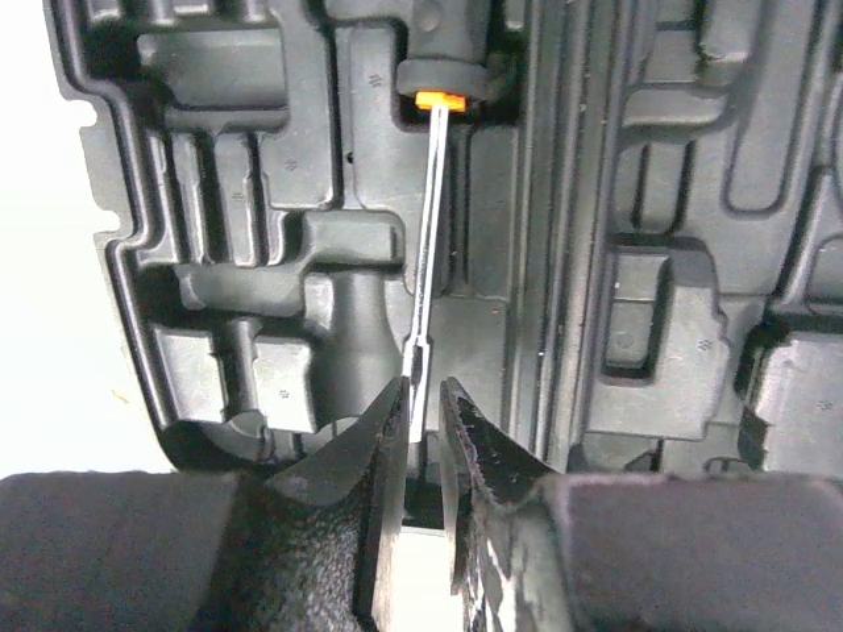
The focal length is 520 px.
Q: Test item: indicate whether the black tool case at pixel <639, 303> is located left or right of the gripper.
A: right
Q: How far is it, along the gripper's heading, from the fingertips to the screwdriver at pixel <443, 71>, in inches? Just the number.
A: 1.7
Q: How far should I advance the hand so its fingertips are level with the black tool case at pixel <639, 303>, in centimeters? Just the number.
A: 2.4
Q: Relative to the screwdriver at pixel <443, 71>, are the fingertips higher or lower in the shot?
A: lower
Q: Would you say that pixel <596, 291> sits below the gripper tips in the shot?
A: no
